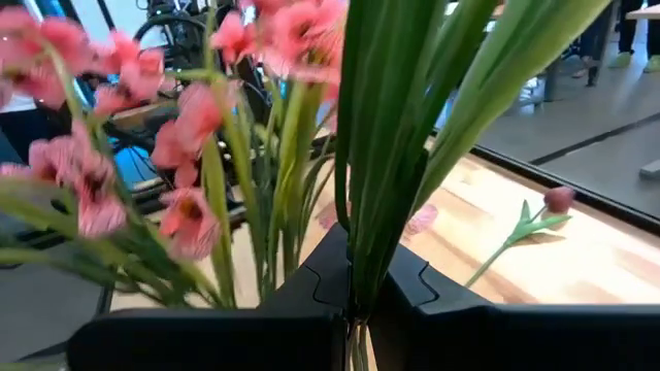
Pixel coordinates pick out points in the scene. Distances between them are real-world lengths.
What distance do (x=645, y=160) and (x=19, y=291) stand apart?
3705 millimetres

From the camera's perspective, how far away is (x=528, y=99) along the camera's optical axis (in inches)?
118.33

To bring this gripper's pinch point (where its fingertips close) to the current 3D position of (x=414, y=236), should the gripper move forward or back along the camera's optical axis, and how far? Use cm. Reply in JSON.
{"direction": "forward", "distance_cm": 42.4}

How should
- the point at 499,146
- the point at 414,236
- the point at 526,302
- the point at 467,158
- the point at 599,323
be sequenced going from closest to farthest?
the point at 599,323 → the point at 526,302 → the point at 414,236 → the point at 467,158 → the point at 499,146

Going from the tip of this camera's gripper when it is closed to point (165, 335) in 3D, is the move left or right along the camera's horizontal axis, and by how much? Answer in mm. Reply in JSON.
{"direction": "left", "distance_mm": 27}

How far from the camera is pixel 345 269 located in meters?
0.07

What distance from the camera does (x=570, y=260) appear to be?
442 mm

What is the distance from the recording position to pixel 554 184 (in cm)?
57.2

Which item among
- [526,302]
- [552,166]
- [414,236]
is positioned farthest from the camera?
[552,166]

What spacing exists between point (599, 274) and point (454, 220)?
0.20 meters

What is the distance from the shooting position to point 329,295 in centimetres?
6.2

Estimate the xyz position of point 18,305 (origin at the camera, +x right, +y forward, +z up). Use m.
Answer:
(-1.629, 1.748, -0.644)

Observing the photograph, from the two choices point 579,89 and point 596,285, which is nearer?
point 596,285

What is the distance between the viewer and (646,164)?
195.6 cm

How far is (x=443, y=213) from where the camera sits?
0.57m

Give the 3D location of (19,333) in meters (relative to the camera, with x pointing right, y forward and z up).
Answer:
(-1.465, 1.579, -0.713)

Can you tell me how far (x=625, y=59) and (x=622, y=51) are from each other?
0.09 m

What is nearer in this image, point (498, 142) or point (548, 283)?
point (548, 283)

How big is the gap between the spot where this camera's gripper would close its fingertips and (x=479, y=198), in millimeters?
546

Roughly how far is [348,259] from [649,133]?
10.137 ft

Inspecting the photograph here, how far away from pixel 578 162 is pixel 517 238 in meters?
2.08

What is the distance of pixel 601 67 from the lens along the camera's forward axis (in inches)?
132.70

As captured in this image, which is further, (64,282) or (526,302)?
(64,282)

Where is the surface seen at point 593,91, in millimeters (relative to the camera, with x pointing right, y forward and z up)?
(2393, 2993, 830)

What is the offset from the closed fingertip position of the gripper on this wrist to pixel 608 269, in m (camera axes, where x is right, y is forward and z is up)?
(0.344, 0.310, -0.091)

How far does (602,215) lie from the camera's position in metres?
0.50

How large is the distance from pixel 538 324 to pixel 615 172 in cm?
252.7
